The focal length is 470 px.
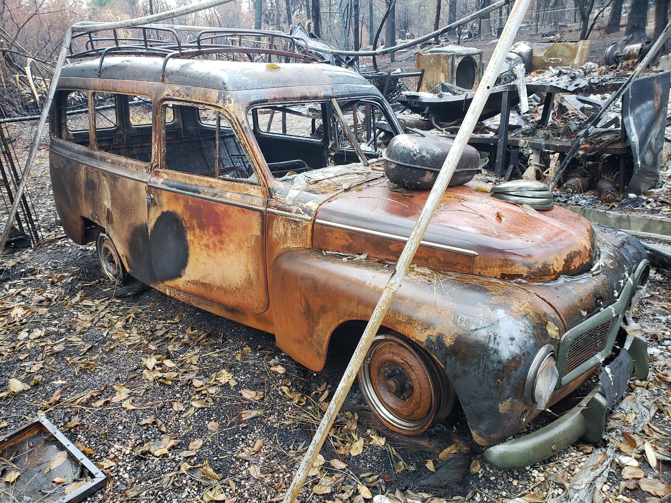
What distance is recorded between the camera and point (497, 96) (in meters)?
7.34

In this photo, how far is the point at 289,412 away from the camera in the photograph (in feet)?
9.34

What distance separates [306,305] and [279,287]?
253 mm

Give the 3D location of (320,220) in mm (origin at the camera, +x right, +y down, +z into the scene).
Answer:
(-91, -182, 2756)

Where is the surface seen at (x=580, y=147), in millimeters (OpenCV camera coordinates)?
(3549, -1509, 6812)

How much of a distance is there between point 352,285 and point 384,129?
3.52m

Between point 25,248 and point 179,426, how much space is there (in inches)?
155

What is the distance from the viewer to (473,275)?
2389mm

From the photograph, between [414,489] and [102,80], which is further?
[102,80]

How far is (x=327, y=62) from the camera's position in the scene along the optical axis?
8.86 m

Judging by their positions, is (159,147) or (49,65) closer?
(159,147)

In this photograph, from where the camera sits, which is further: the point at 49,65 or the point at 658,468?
the point at 49,65

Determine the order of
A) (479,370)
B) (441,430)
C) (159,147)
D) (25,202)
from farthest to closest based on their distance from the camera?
1. (25,202)
2. (159,147)
3. (441,430)
4. (479,370)

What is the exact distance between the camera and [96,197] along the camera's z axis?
3.98 metres

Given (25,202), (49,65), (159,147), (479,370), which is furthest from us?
(49,65)

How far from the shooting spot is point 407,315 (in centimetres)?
222

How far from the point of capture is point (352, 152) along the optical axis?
3.82 m

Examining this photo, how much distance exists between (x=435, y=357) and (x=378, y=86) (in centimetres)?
1067

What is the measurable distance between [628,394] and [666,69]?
10587 mm

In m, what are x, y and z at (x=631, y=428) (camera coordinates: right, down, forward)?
(1.59, 0.95, 2.54)

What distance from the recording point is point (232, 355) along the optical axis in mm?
3416

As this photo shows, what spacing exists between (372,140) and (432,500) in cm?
298

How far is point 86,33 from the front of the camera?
4.17 m
